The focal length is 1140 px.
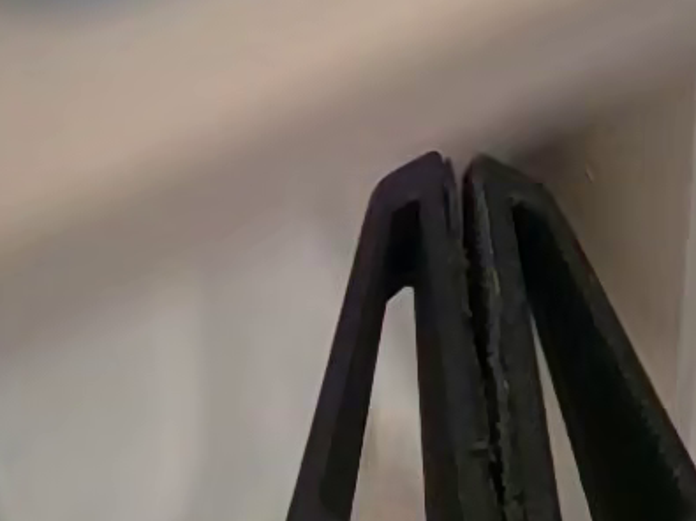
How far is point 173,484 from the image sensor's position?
851 mm

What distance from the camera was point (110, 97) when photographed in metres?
0.586

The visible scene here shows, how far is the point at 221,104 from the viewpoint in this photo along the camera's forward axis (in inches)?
22.37

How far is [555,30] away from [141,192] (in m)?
0.216

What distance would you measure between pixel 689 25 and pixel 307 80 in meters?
0.206

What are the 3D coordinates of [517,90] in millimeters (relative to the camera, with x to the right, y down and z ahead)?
(87, -88, 586)

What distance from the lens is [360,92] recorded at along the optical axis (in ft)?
1.822

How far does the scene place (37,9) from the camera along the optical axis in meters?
0.636

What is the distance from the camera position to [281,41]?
586 millimetres

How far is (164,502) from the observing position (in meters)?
0.857

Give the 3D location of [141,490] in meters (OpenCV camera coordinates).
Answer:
(-0.150, 0.168, 0.845)

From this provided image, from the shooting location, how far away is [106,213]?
0.539 m

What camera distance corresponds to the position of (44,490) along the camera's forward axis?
0.822 meters

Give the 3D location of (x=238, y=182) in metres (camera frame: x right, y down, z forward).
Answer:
(-0.052, -0.038, 0.553)
